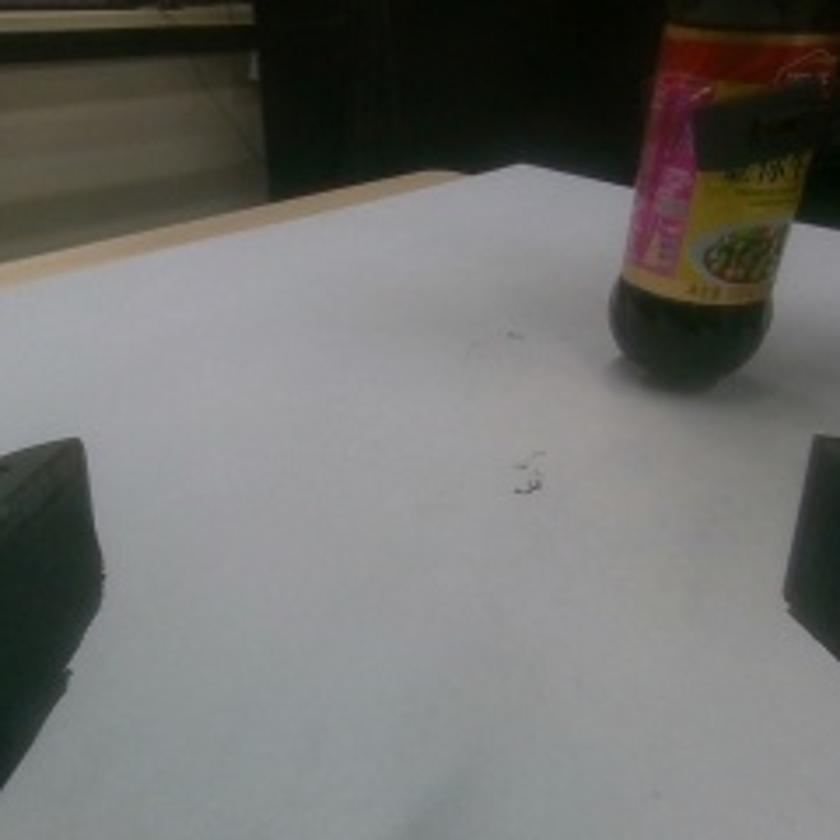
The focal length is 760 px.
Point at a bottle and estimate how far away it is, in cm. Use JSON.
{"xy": [740, 43], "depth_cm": 25.3}
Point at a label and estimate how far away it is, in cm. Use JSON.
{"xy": [708, 218], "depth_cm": 28.1}
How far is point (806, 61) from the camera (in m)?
0.250
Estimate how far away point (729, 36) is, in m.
0.253
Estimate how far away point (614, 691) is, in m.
0.191
